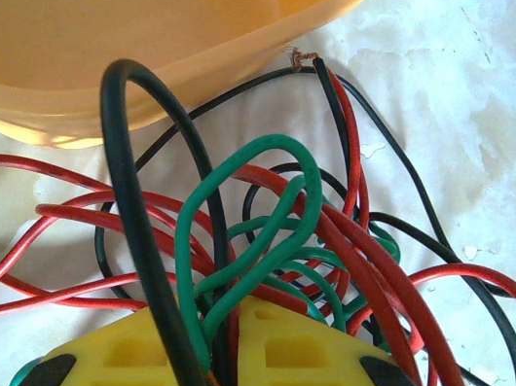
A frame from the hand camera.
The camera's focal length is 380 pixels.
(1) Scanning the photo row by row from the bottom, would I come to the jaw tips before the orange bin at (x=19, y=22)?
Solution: yes
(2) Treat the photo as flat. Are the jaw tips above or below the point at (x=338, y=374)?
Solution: above
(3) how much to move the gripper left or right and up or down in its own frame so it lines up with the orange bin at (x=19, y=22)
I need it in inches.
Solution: left by 3.0 in / up by 2.4 in
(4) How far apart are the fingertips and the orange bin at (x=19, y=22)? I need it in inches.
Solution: approximately 5.2 in
